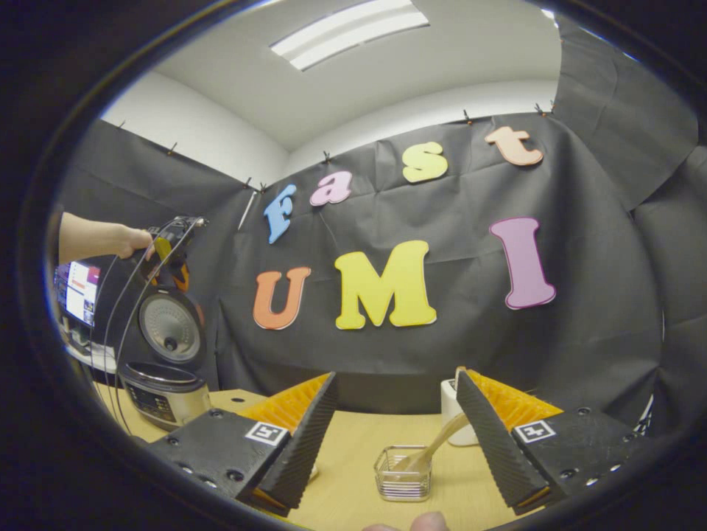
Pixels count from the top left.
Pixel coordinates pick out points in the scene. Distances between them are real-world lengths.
the point at (x=263, y=210) to the point at (x=342, y=249) dist - 739 millimeters
the point at (x=342, y=249) depth value - 931 millimeters
depth of the point at (x=567, y=399) - 356 millimeters
depth of the point at (x=307, y=192) - 1216 millimeters
